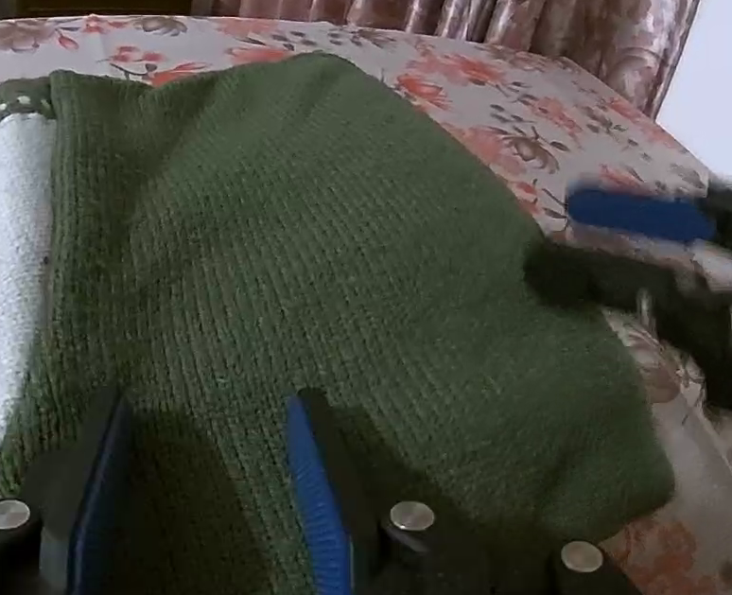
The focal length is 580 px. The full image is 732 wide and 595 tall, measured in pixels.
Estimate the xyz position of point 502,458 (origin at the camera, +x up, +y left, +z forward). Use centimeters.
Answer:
(-3.7, -3.3, 12.9)

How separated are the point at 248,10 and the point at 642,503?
1.463m

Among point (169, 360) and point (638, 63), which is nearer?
point (169, 360)

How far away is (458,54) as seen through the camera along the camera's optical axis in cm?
58.0

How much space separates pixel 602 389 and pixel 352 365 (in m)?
0.073

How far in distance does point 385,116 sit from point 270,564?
0.586 ft

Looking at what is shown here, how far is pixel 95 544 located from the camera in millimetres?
73

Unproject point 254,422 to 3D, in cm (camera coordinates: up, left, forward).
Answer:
(-2.7, 2.3, 12.3)

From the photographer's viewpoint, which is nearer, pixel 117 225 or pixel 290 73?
pixel 117 225

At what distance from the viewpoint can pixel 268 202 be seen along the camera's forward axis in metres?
0.180

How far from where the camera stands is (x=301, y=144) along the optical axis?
20.8cm

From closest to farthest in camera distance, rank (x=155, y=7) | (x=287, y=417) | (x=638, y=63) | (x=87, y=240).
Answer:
(x=287, y=417)
(x=87, y=240)
(x=638, y=63)
(x=155, y=7)

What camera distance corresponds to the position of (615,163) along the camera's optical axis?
1.585 ft

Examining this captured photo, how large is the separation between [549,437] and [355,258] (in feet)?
0.241

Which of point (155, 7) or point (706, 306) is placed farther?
point (155, 7)

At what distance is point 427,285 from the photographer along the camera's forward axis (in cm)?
16.2

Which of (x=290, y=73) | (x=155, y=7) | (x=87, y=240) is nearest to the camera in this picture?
(x=87, y=240)

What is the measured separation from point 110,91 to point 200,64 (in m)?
0.213

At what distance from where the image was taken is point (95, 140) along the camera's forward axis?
170 millimetres

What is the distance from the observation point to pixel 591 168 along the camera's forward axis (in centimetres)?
45.2

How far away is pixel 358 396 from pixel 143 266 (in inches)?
2.58

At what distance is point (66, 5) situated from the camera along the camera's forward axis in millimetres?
1181

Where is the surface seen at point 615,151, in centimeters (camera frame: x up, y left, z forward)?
(12.8, -24.4, 50.7)
